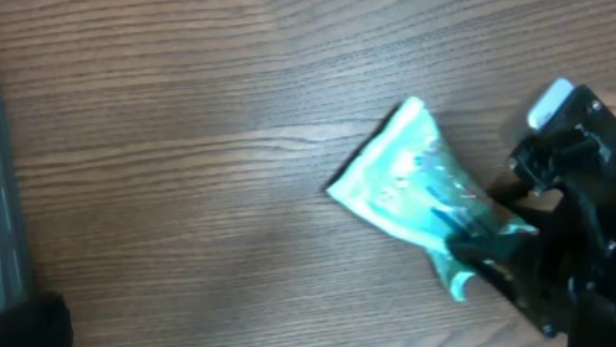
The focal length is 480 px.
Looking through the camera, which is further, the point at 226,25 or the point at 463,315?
the point at 463,315

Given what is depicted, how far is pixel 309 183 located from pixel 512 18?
0.649ft

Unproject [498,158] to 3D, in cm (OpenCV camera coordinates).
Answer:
(14.1, -1.1, 35.1)

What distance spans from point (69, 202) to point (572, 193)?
0.303m

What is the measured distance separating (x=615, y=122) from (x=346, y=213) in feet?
0.571

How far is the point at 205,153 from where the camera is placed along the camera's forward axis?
0.329m

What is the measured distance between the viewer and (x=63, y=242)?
321mm

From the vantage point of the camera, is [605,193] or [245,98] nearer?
[605,193]

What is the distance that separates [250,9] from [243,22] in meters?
0.011

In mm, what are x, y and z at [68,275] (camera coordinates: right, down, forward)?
(-161, 68, 322)

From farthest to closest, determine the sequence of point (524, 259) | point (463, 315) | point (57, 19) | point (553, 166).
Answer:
point (463, 315)
point (57, 19)
point (524, 259)
point (553, 166)

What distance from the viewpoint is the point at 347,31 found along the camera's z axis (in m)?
0.337

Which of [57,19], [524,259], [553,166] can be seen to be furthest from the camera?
[57,19]

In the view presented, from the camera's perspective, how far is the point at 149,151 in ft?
1.066

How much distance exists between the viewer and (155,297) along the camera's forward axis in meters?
0.328

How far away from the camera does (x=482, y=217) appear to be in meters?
0.326

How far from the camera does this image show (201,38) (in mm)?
327

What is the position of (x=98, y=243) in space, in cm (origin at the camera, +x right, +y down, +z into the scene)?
(-14.1, 4.7, 32.3)

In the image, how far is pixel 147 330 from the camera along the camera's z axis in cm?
32.8

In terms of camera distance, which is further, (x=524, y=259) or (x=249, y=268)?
(x=249, y=268)

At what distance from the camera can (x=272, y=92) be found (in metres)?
0.333

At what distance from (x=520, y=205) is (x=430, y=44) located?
133mm

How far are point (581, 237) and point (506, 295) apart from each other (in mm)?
79
